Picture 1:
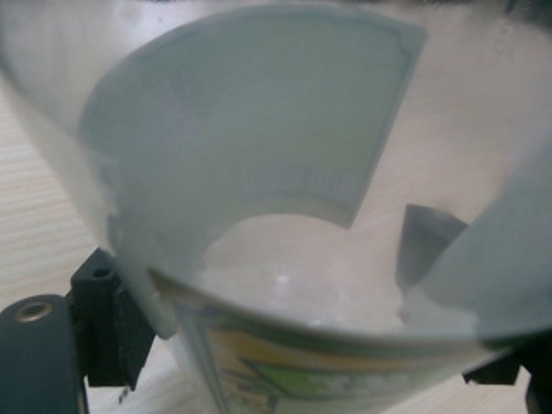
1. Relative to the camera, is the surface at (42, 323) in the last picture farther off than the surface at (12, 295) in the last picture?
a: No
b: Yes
a
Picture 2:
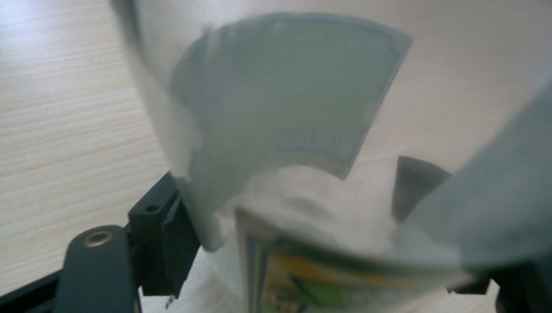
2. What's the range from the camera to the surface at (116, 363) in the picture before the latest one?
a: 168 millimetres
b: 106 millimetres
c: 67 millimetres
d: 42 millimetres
c
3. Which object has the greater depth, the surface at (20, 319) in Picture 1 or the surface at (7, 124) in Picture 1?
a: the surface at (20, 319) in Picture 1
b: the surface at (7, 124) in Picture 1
b
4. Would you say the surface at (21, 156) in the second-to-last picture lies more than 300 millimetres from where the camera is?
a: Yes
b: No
b
